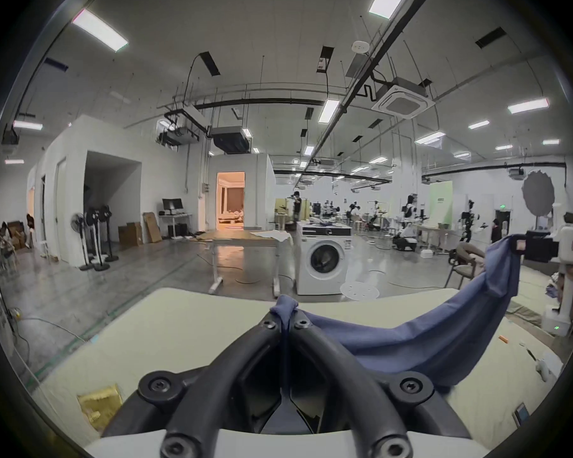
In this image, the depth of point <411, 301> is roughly eighty-one centimetres.
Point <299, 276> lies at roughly two hundred three centimetres from the camera.
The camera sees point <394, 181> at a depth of six hundred fifty-three centimetres.
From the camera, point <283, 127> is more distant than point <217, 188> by one hundred forty-seven centimetres.
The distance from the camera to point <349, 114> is six hundred fifty-five centimetres.
